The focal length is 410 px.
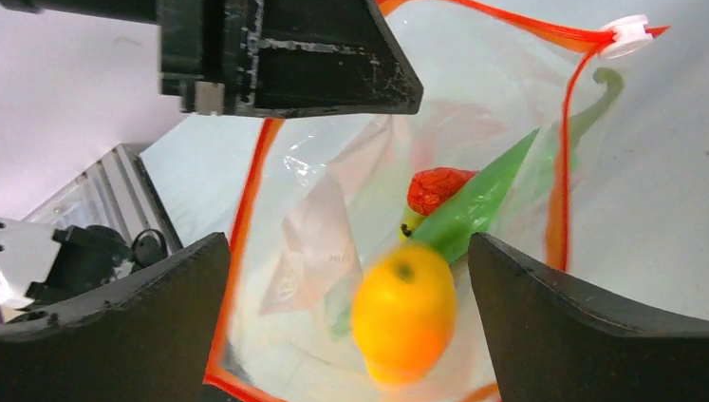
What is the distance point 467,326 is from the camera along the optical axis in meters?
0.353

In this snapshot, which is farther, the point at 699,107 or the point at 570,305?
the point at 699,107

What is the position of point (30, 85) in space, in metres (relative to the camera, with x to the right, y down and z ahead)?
(-0.429, -0.154, 0.528)

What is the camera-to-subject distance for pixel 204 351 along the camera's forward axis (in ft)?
0.408

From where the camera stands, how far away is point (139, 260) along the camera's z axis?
0.462 meters

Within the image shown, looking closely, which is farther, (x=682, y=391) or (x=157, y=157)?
(x=157, y=157)

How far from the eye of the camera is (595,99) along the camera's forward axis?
1.386 feet

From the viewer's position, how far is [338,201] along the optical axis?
456 millimetres

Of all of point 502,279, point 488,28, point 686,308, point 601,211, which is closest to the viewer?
point 502,279

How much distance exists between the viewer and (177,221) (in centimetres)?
52.5

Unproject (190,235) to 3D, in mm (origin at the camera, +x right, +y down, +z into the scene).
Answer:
(-205, 42, 508)

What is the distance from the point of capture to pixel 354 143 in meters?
0.485

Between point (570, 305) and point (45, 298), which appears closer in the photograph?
point (570, 305)

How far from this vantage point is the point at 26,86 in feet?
1.722

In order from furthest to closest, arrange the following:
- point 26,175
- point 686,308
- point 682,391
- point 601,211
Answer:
point 26,175
point 601,211
point 686,308
point 682,391

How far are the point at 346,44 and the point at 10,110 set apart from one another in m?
0.601

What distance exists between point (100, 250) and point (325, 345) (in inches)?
8.67

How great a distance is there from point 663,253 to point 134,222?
0.590 meters

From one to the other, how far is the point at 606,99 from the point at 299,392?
0.419m

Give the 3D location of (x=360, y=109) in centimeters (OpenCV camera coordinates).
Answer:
(0.2, -3.6, 16.3)

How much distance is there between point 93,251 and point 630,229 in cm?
46.7

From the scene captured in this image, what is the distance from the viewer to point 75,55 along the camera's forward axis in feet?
1.751

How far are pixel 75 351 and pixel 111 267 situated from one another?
347 mm
